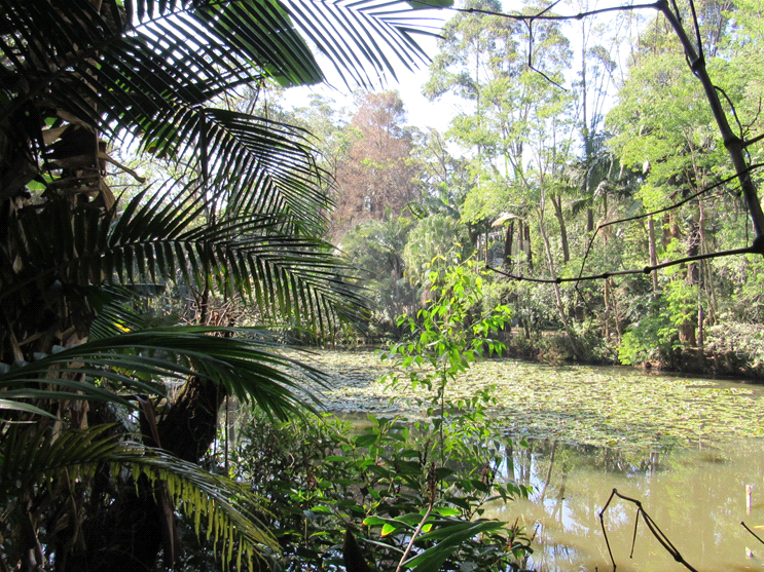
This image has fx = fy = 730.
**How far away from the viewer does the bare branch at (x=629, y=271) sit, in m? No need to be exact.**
1.5 m

